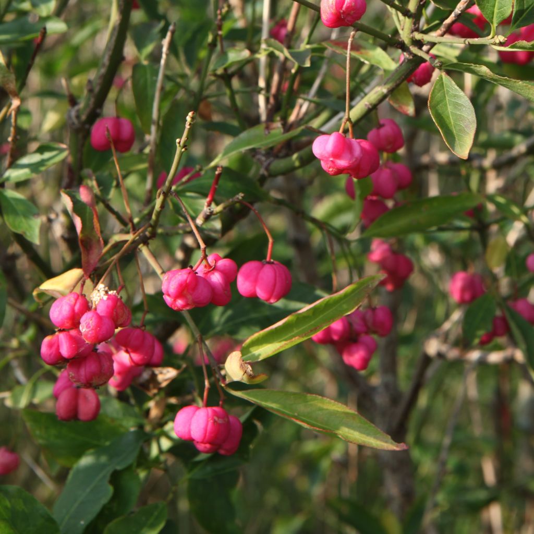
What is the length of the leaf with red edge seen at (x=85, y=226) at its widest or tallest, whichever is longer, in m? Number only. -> 0.023
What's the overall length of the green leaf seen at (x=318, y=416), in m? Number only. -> 0.045
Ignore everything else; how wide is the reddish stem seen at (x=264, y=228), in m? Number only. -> 0.001
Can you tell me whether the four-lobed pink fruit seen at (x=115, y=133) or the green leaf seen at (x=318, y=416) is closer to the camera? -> green leaf
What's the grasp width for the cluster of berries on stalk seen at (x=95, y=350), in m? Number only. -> 0.034
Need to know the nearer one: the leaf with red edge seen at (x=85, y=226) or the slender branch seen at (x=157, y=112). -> leaf with red edge
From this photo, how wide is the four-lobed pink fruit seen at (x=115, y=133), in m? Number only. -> 0.014
